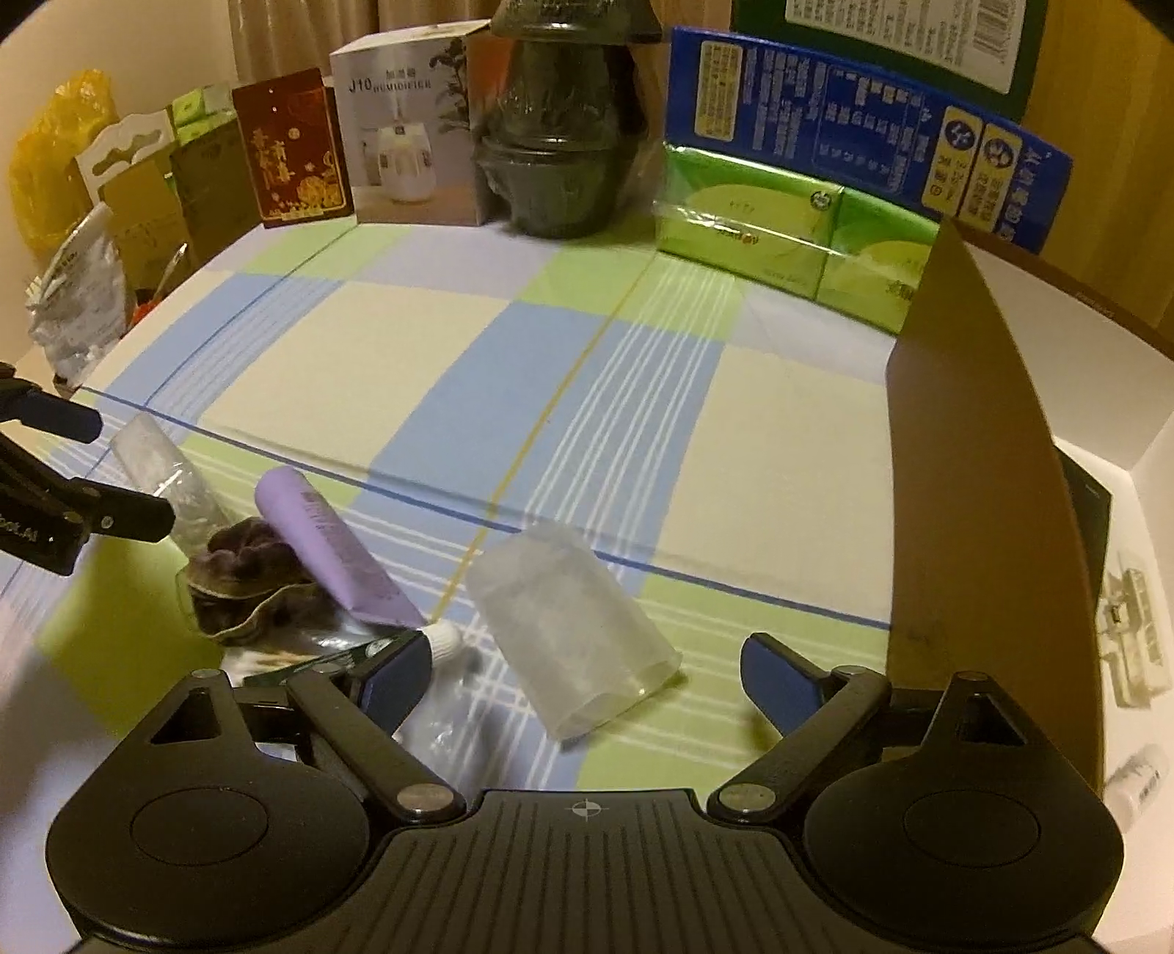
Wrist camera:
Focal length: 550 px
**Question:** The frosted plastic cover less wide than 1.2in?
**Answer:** no

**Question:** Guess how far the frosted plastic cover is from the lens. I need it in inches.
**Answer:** 7.5in

